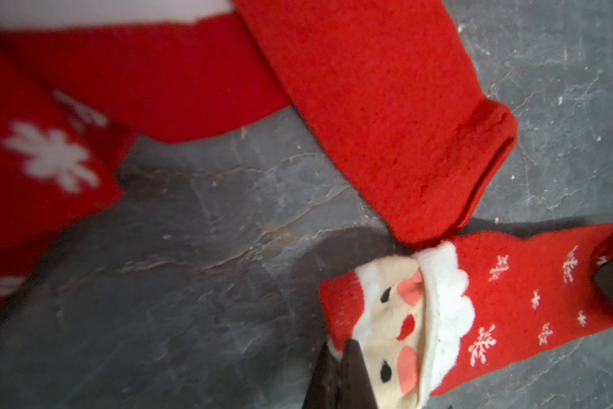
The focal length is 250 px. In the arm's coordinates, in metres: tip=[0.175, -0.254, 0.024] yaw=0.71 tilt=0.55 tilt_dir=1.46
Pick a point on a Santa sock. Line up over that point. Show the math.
Santa sock: at (371, 62)
Going straight down, the gripper lands at: (326, 339)
Offset right in the picture ≈ 0.018 m
Offset up in the picture ≈ 0.105 m
Picture right, in the arm's axes = (cos(yaw), sin(yaw)) = (cos(0.71), sin(0.71)) = (0.758, 0.652)
Picture up, in the arm's axes = (-sin(yaw), cos(yaw)) = (-0.652, 0.758)
Move = offset right × picture right + offset up × picture up = 0.018 × (0.758, 0.652) + 0.105 × (-0.652, 0.758) = (-0.055, 0.091) m
New position = tip + move = (0.175, -0.254) + (-0.055, 0.091) = (0.120, -0.163) m
Distance to move = √((-0.055)² + 0.091²) = 0.106 m
Lined up before moving (within 0.02 m)? 0.106 ≥ 0.02, so no
